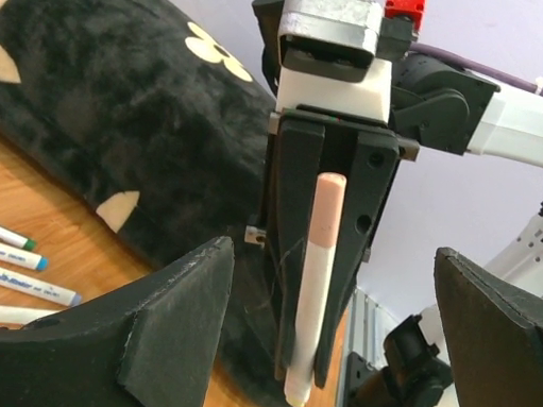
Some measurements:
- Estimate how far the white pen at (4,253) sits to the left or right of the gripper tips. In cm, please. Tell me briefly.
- Approximately 27.9 centimetres to the left.
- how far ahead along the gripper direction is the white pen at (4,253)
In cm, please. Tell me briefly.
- The white pen at (4,253): 9.9 centimetres.
